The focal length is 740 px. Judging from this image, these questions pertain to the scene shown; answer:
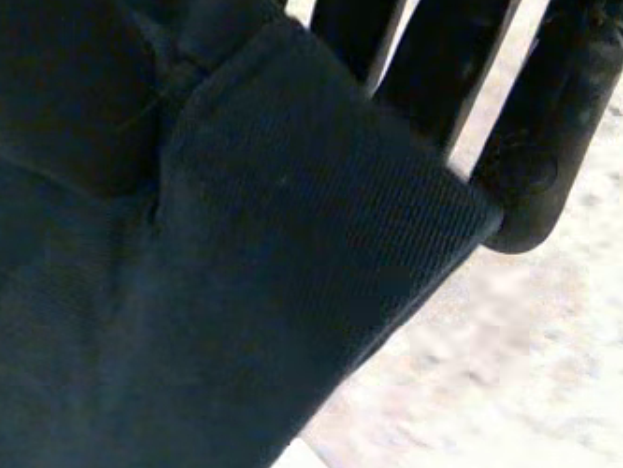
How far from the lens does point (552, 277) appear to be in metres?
0.66

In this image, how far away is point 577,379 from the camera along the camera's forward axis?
2.097ft

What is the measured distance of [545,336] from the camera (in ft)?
2.14

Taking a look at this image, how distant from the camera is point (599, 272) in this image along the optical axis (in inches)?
25.16

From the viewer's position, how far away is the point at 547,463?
64.3cm

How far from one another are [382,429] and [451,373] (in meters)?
0.09

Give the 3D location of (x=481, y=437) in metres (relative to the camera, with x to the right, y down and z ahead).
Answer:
(0.152, 0.182, 0.668)

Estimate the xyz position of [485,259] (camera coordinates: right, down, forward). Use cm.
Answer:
(15.8, 2.3, 68.0)

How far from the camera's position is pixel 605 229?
25.22 inches

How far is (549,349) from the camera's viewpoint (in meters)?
0.65

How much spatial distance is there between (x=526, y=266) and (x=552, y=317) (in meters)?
0.05

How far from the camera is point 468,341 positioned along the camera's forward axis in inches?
26.81

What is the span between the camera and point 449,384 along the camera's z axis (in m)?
0.68

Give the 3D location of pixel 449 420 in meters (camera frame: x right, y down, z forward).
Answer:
(0.126, 0.171, 0.682)
